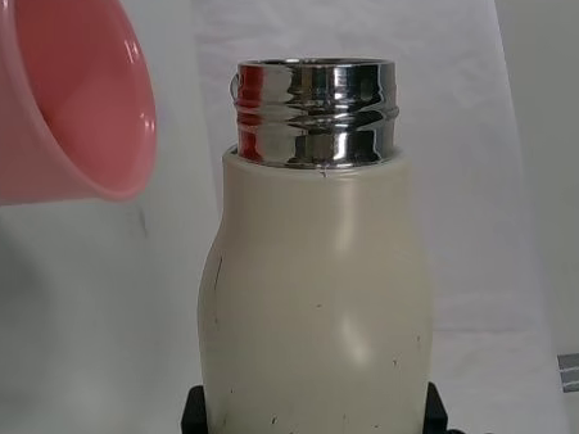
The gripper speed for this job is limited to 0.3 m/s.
Where along the depth axis is the spot near (21, 139), counting from the camera (cm)?
approx. 11.0cm
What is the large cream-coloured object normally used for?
It is normally used for holding and carrying drinks.
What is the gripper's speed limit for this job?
The gripper's speed limit is 0.3 m/s.
The thermos near (315, 331) and the spot near (21, 139): distance (cm)?
approx. 8.0cm
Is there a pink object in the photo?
Yes, there is a pink object at the left.
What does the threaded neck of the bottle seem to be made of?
Shiny metal
